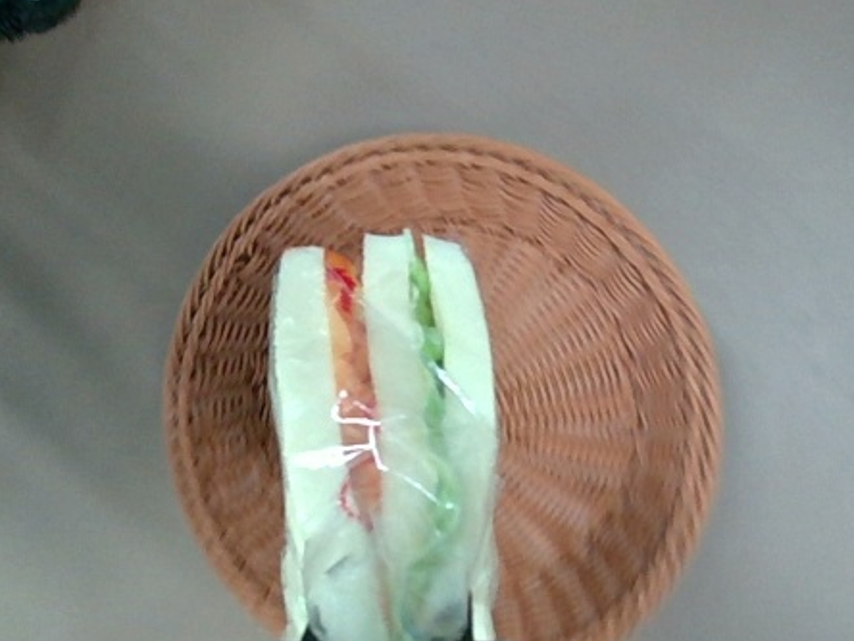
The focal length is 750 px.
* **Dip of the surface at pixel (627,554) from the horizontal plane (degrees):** 54
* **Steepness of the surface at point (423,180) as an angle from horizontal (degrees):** 54
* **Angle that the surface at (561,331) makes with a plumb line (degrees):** 88
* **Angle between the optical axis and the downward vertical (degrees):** 14
